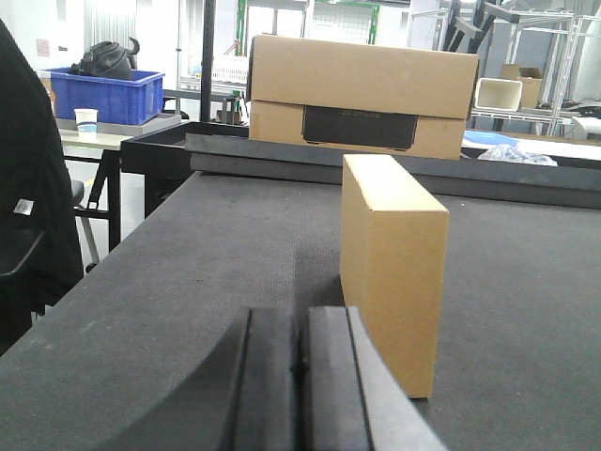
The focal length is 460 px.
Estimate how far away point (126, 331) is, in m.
0.421
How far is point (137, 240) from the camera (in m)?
0.637
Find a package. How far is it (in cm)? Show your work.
Location: (320, 93)
Opposite edges: (250, 86), (469, 107)
Span in the image = √((469 − 250)² + (107 − 86)²) = 220 px
True span ≈ 46.2 cm
Distance = focal length × true span ÷ span in the image = 460 × 46.2 ÷ 220 = 96.6 cm
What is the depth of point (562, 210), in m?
0.953
